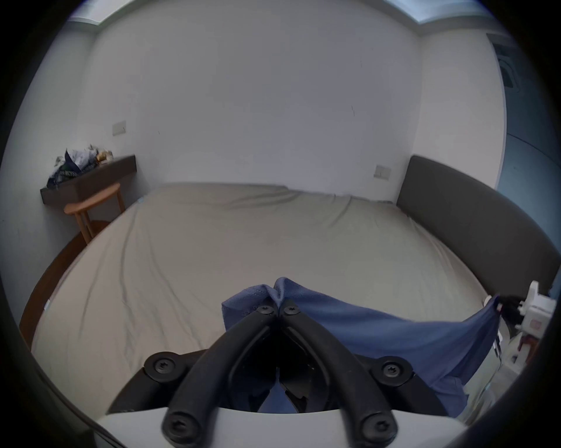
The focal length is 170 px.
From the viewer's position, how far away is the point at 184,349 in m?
0.253

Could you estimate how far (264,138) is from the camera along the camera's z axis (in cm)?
100.1

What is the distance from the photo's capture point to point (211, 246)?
563 millimetres

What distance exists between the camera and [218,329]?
317mm

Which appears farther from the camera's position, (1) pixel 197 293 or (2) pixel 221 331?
(1) pixel 197 293

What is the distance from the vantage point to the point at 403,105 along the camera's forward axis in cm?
87.3

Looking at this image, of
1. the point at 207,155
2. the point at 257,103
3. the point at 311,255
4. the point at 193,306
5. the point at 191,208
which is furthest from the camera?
the point at 207,155

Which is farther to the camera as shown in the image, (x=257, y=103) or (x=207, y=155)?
(x=207, y=155)

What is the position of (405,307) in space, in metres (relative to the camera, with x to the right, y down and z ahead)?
(0.411, 0.272, 0.403)

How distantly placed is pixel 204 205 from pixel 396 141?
1495 mm

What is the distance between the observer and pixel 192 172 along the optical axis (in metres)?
1.059

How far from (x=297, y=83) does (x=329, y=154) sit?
0.549 metres

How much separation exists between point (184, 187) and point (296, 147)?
81.7 cm

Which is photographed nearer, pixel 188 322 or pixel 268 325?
pixel 268 325

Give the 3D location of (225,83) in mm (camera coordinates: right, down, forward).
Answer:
(-352, -908, 771)

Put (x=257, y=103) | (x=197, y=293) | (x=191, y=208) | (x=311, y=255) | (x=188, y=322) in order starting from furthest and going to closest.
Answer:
(x=257, y=103)
(x=191, y=208)
(x=311, y=255)
(x=197, y=293)
(x=188, y=322)

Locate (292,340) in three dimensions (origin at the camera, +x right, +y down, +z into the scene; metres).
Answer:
(0.006, 0.058, 0.070)

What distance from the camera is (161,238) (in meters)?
0.542

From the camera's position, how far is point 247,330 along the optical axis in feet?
0.224

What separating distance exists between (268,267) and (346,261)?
0.293 m

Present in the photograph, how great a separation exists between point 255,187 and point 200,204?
412 mm

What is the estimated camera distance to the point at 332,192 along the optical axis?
1.246m

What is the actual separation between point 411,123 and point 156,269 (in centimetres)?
188.7
